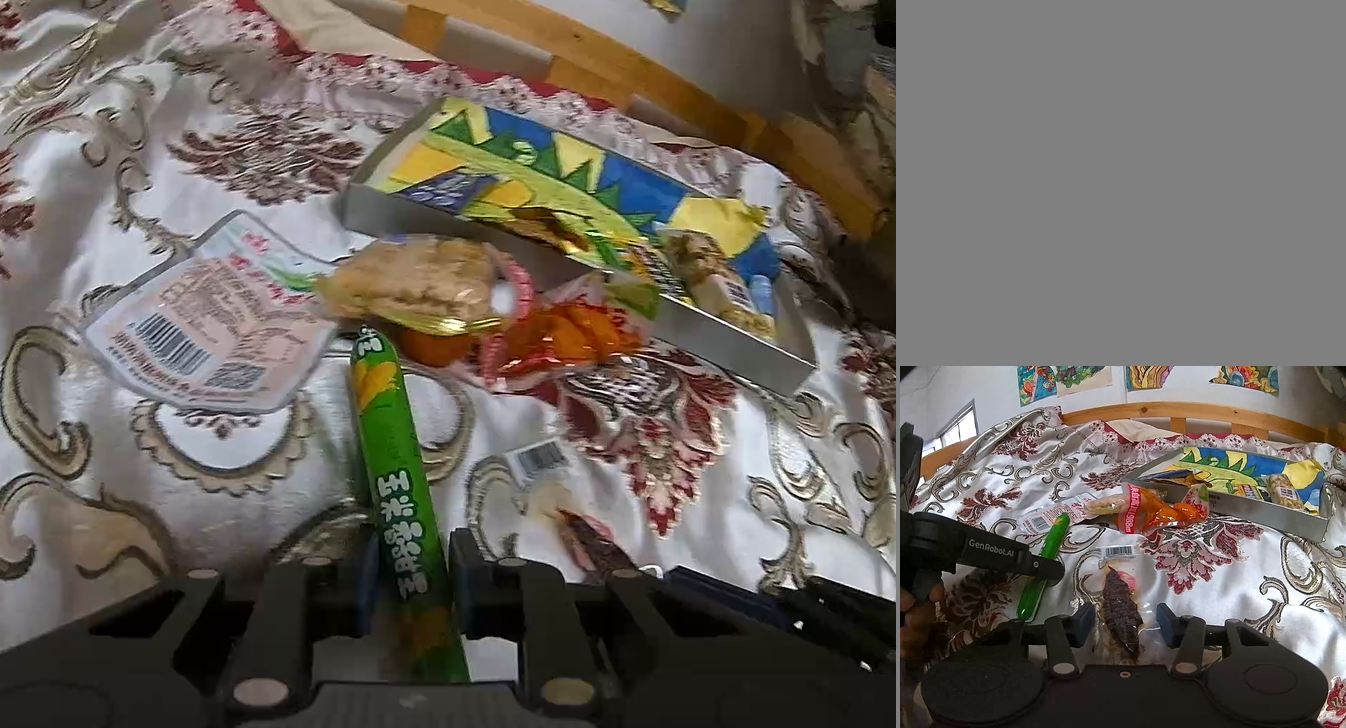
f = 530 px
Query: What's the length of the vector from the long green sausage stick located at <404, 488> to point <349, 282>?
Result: 0.125 m
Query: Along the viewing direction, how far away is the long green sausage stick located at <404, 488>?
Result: 0.143 m
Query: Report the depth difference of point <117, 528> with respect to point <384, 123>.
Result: -0.374 m
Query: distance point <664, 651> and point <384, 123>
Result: 0.521 m
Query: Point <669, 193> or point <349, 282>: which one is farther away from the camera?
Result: point <669, 193>
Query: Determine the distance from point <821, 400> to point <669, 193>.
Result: 0.254 m
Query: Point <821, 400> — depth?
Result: 0.362 m
